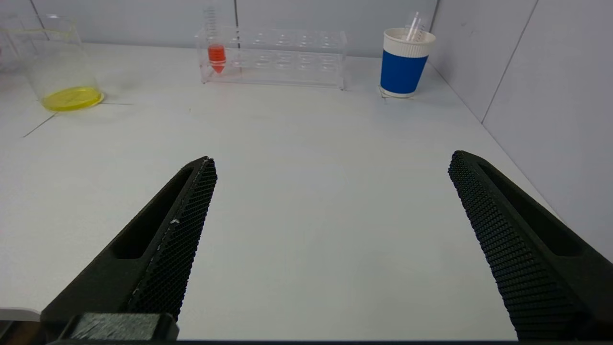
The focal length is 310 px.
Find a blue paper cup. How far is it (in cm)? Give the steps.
Pixel: (405, 54)
Edges: (405, 97), (409, 41)
Apparent size = sqrt((409 - 405)**2 + (97 - 41)**2) = 56 px
Physical size ~ 8.7 cm
Depth = focal length * physical size / apparent size = 310 * 8.7 / 56 = 48.2 cm
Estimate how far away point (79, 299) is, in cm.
6.6
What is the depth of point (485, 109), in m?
0.443
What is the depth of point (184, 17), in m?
0.624
